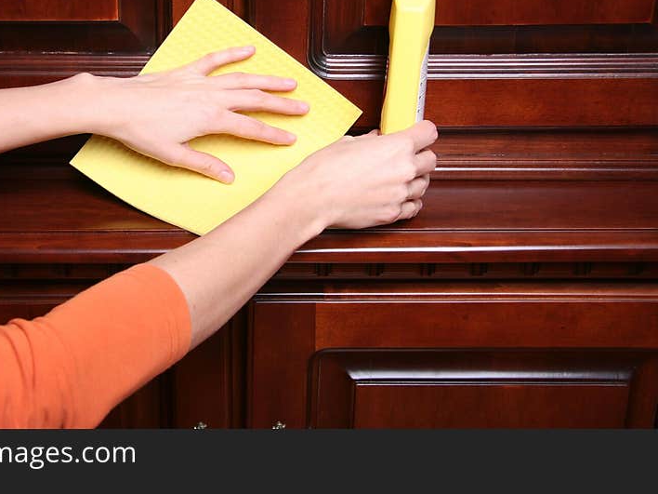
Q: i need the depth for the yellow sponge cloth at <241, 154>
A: 1065 millimetres.
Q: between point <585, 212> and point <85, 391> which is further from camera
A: Point <585, 212>.
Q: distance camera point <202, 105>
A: 1033 millimetres.
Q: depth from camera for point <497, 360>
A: 1051 millimetres.
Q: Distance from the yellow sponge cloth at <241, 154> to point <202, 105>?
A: 60 millimetres.
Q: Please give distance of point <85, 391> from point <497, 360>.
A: 376 millimetres.
